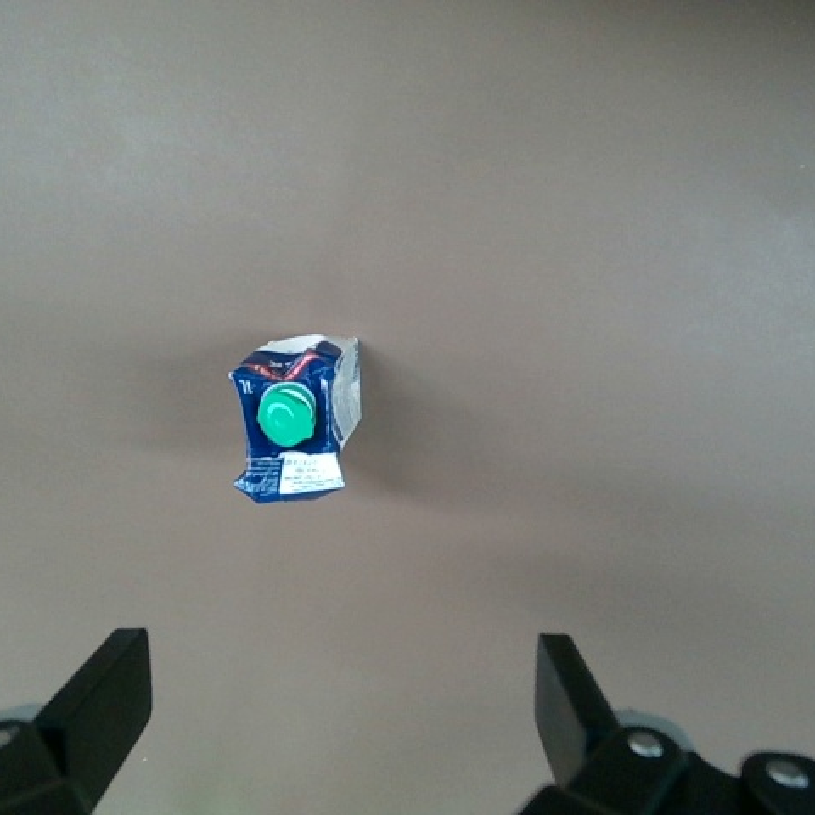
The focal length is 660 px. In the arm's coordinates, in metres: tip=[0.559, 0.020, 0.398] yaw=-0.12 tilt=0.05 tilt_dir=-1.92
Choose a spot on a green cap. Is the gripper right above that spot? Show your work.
Green cap: pixel (289, 408)
Where the gripper would land: (380, 404)
Offset right in the image ~ -0.045 m
Offset up in the image ~ 0.029 m
Image right, in the arm's axes = (cos(yaw), sin(yaw)) = (cos(-0.12), sin(-0.12)) = (0.993, -0.120)
Image up, in the arm's axes = (-sin(yaw), cos(yaw)) = (0.120, 0.993)
Move = offset right * image right + offset up * image up = -0.045 * (0.993, -0.120) + 0.029 * (0.120, 0.993) = (-0.041, 0.034) m
Target = tip + move = (0.559, 0.020) + (-0.041, 0.034) = (0.518, 0.054) m
Length of the move = sqrt((-0.041)**2 + 0.034**2) = 0.053 m
Lined up (within 0.02 m)? 0.053 >= 0.02, so no
